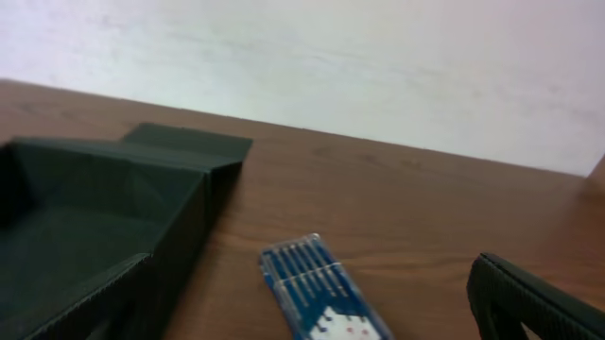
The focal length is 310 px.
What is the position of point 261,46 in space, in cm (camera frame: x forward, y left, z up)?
(53.8, 6.7, 21.4)

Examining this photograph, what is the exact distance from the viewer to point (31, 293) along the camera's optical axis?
0.246 meters

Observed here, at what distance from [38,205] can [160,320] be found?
0.700 ft

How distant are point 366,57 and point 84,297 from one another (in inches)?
21.18

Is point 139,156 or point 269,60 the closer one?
point 139,156

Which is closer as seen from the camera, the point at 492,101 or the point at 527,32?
the point at 527,32

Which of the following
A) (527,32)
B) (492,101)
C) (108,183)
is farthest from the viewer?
(492,101)

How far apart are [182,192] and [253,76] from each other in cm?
32.6

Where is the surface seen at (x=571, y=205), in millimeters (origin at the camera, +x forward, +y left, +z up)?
(507, -454, -61)

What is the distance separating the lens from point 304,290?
0.913 ft

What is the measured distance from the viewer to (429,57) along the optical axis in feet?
1.699

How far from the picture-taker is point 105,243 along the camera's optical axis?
29.9cm

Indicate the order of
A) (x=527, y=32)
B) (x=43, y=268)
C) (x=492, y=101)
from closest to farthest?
1. (x=43, y=268)
2. (x=527, y=32)
3. (x=492, y=101)

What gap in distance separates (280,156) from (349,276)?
0.248m

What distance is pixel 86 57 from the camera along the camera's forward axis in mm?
581

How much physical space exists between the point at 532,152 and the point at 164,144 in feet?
2.193

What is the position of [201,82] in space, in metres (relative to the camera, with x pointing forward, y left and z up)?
(0.582, 0.186, 0.164)

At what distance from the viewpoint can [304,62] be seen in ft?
1.785

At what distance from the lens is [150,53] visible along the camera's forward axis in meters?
0.565

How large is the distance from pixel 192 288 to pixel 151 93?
46.1 cm

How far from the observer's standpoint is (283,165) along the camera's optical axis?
0.480m

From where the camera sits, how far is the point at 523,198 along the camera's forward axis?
0.502 meters
